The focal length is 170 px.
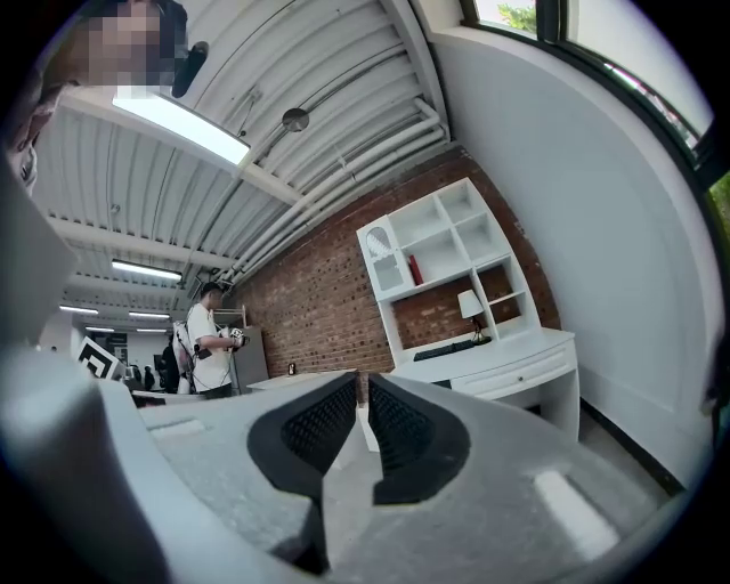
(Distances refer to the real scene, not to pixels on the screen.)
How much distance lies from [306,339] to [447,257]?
179.6 centimetres

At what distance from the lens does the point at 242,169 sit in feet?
4.065

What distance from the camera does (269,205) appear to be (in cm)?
202.3

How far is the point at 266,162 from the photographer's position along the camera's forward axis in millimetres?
1437

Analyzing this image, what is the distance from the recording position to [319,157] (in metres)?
1.605

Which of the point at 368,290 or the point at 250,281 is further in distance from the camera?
the point at 250,281

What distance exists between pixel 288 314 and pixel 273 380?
0.885 metres

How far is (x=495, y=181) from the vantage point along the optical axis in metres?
1.146

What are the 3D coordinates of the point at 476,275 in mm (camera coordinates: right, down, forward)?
(733, -100, 988)

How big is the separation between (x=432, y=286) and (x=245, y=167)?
6.584ft

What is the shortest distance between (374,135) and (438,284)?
1.666 m

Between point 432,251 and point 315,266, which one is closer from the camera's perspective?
point 432,251

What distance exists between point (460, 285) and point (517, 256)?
53.3cm

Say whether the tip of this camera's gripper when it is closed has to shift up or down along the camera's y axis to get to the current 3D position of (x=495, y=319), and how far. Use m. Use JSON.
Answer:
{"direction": "down", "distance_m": 0.169}

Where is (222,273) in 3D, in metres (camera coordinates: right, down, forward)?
(-2.638, -0.340, 2.758)

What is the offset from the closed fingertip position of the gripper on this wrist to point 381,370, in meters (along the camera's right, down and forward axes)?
(0.193, 0.697, 1.437)

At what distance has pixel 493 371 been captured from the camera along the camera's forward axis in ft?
1.990

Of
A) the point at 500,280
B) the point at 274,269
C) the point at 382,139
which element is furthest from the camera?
the point at 274,269

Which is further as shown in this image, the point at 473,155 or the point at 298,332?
the point at 298,332

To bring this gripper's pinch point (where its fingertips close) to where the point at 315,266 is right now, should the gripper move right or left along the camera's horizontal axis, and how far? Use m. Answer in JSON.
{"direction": "left", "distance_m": 0.568}

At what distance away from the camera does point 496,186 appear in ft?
3.832

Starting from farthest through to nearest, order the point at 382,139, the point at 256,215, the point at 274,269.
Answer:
the point at 274,269, the point at 256,215, the point at 382,139

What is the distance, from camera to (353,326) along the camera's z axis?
1741 millimetres

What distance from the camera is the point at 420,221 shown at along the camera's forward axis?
142.1cm

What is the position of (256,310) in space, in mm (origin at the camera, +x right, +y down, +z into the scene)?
(-1819, 341, 2692)

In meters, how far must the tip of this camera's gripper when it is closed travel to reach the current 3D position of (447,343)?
1.356

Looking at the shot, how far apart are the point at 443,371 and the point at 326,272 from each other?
5.182 feet
